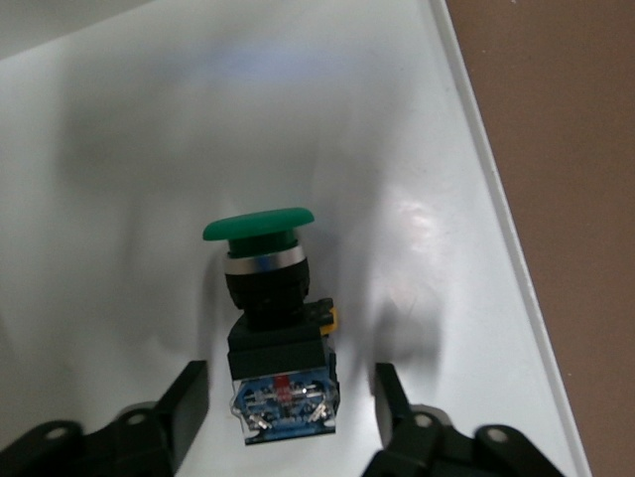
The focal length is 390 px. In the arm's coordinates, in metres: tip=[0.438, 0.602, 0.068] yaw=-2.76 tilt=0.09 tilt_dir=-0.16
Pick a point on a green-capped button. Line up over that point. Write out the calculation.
Green-capped button: at (261, 233)
Going straight down, the gripper lands at: (294, 380)
Offset right in the picture ≈ -0.005 m
Offset up in the picture ≈ 0.065 m
Picture right, in the arm's axes = (cos(yaw), sin(yaw)) = (cos(-2.76), sin(-2.76)) = (-0.928, -0.372)
Picture up, in the arm's axes = (-sin(yaw), cos(yaw)) = (0.372, -0.928)
Move = offset right × picture right + offset up × picture up = -0.005 × (-0.928, -0.372) + 0.065 × (0.372, -0.928) = (0.029, -0.058) m
Goal = tip + move = (0.438, 0.602) + (0.029, -0.058) = (0.467, 0.544) m
Length of the move = √(0.029² + (-0.058)²) = 0.065 m
Lined up before the move (within 0.02 m)? 0.065 ≥ 0.02, so no
